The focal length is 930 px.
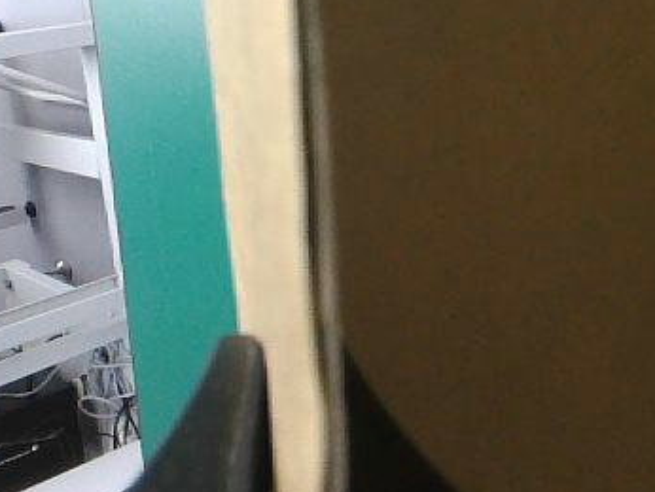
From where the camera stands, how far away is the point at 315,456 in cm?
8.9

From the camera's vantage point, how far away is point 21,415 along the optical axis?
8.499 feet

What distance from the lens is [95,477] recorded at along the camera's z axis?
2200 millimetres

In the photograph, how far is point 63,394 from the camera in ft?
8.810

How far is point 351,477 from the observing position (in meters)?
0.084

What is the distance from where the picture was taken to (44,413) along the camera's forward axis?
2635mm
